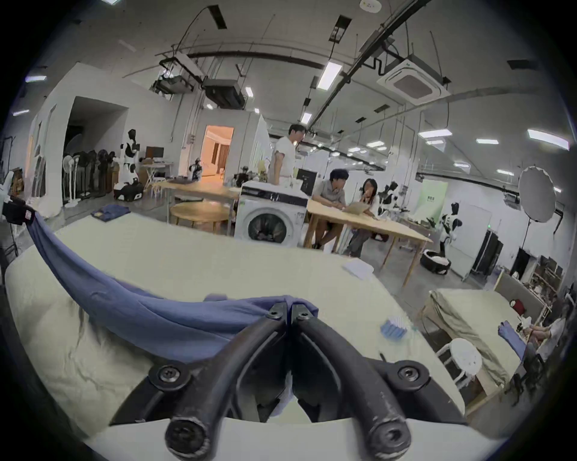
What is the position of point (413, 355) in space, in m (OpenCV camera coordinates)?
(0.432, 0.432, 0.377)

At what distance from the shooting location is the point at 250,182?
154.6 centimetres

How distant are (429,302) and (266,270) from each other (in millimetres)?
1506

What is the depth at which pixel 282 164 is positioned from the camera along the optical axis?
193.7cm

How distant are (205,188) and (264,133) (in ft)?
21.733

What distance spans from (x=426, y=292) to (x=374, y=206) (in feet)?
5.217

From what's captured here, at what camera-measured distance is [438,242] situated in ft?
9.194

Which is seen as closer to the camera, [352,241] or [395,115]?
[352,241]

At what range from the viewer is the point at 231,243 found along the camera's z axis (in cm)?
92.3

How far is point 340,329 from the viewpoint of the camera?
486mm

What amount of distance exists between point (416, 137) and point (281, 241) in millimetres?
7057

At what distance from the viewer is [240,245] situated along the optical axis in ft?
3.028

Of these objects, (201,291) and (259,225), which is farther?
(259,225)

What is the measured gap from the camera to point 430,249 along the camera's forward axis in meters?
3.006

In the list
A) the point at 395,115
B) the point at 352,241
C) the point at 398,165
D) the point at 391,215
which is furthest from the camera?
the point at 398,165

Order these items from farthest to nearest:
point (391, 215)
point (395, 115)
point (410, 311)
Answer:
point (395, 115), point (391, 215), point (410, 311)

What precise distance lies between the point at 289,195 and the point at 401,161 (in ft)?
20.145

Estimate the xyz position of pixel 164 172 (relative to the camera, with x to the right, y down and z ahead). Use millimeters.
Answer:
(-3878, -1821, 4253)

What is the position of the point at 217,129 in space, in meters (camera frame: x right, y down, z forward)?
(-2.707, -3.868, 5.452)

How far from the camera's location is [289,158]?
195.0 centimetres

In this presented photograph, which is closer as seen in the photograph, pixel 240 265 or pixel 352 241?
pixel 240 265

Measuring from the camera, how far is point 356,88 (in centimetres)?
462.7

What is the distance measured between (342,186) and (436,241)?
281.7 cm
